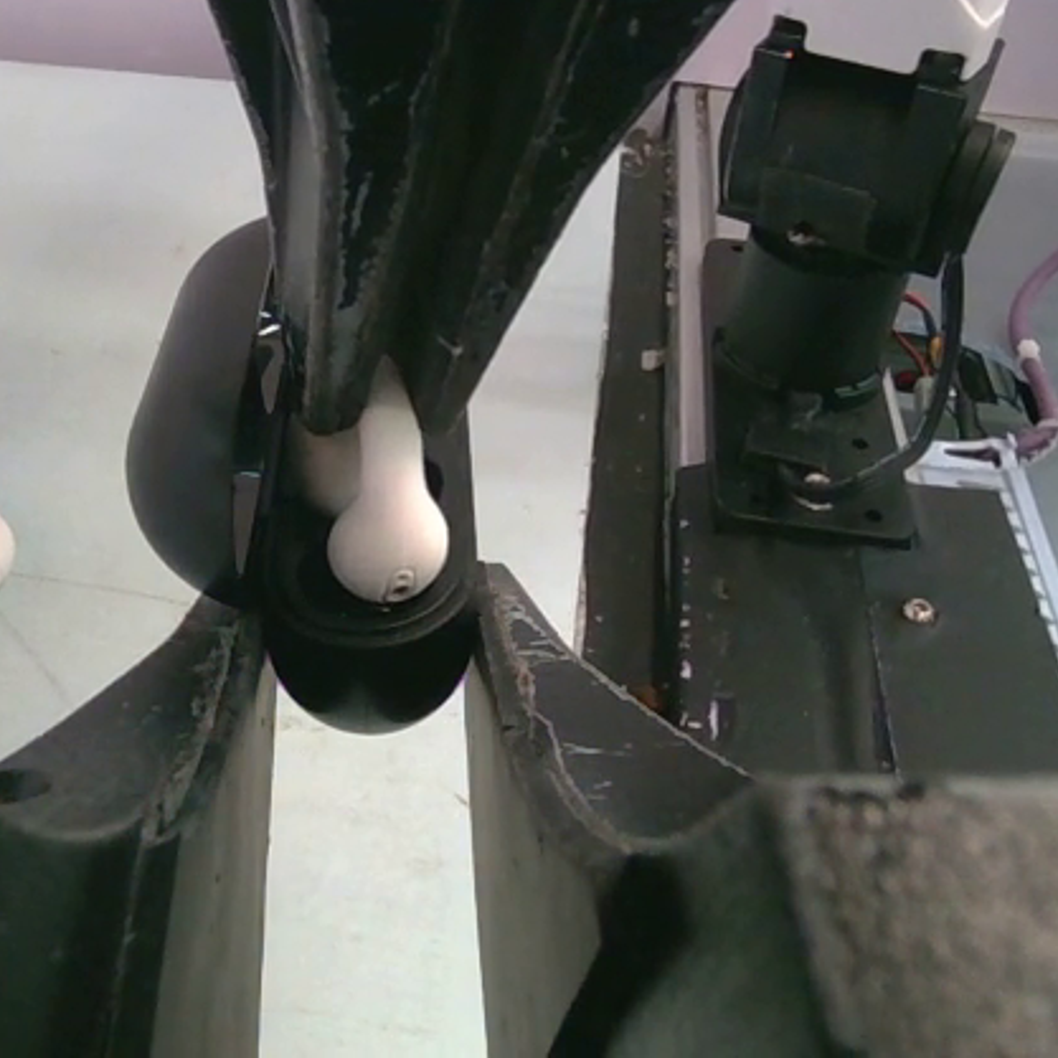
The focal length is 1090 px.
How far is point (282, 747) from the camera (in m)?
0.32
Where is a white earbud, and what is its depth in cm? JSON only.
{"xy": [359, 468], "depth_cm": 11.3}
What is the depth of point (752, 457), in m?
0.40
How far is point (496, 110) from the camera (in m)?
0.08
